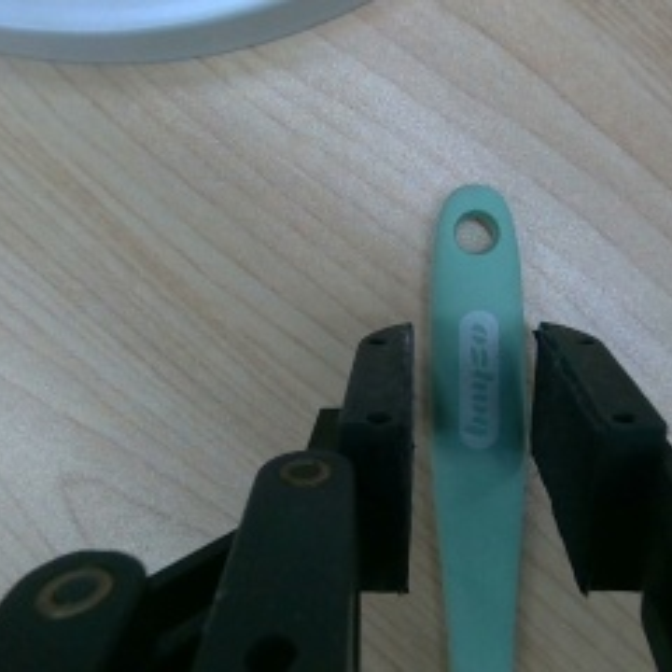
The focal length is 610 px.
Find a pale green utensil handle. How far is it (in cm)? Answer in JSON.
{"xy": [477, 463], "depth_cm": 9.7}
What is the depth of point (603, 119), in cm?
11.4
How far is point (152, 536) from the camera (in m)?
0.118
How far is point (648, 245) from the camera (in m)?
0.115
